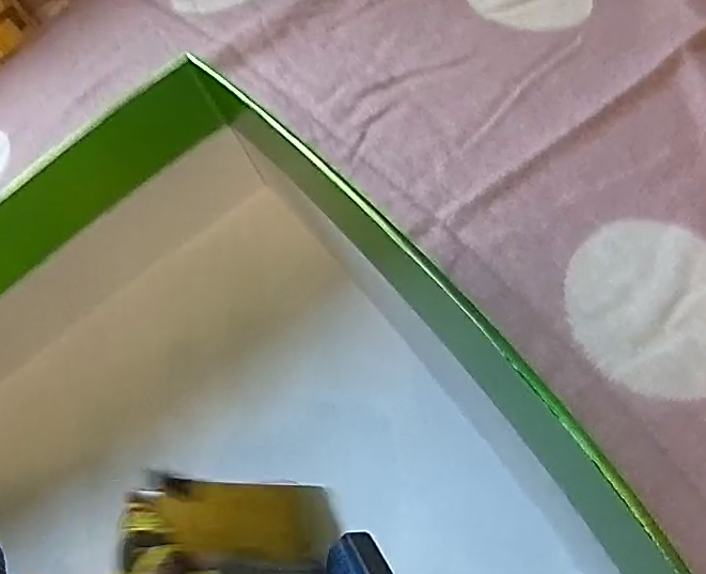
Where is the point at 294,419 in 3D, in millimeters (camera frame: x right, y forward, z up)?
(-19, 209, -43)

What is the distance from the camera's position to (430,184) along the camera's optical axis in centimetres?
25.4

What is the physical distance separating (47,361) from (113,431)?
53 millimetres

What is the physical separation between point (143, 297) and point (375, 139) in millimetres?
117

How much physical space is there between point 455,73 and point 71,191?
17.6 centimetres

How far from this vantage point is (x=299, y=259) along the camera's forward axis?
245mm

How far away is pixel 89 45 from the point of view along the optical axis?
39.2 cm

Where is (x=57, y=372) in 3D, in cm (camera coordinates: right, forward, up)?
(-11.9, 24.6, -3.4)

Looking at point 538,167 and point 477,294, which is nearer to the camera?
point 477,294

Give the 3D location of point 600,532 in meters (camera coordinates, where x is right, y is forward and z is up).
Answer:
(0.055, 0.126, -0.048)

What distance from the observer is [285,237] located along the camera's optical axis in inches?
9.95

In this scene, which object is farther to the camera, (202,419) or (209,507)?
(202,419)

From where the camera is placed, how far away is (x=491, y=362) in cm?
13.6

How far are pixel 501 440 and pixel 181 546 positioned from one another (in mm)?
97

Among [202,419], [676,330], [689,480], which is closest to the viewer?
[689,480]

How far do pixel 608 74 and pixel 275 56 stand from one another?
16.5cm

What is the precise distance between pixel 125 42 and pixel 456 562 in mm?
352

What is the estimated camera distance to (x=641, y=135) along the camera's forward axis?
24.8 centimetres

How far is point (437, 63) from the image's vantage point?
11.64 inches

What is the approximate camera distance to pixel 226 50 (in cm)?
33.9

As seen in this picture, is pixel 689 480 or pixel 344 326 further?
pixel 344 326

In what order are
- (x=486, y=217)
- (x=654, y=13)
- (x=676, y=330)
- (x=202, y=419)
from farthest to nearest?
(x=654, y=13)
(x=486, y=217)
(x=202, y=419)
(x=676, y=330)

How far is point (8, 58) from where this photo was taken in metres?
0.429
